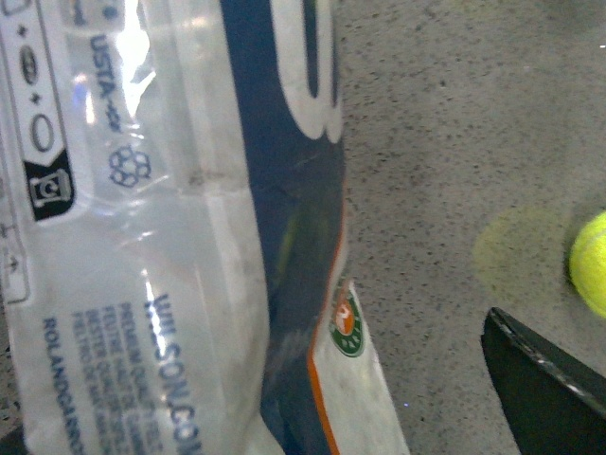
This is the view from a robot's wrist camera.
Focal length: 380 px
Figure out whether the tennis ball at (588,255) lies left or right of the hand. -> right
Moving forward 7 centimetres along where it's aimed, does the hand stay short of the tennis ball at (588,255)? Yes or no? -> yes
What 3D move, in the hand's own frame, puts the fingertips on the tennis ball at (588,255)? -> 14.1 centimetres right, 3.9 centimetres down and 8.8 centimetres forward
